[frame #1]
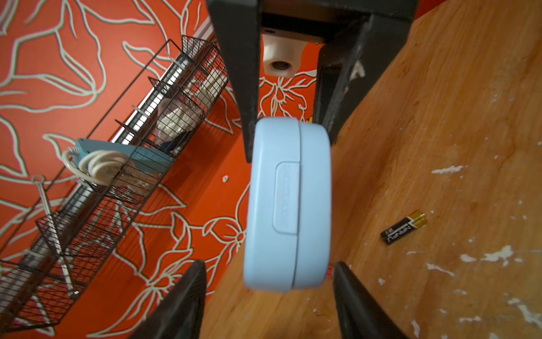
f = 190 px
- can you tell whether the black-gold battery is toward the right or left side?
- Right.
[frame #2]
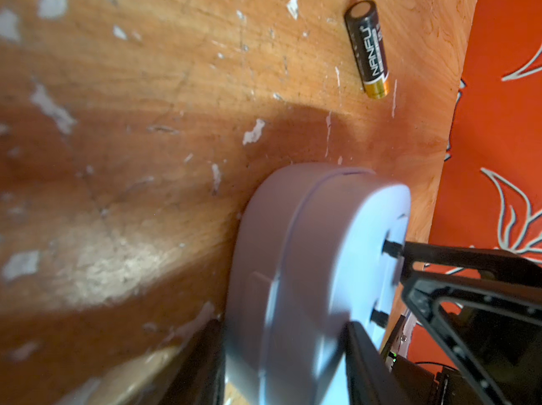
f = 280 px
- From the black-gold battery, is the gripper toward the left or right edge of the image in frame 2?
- Left.
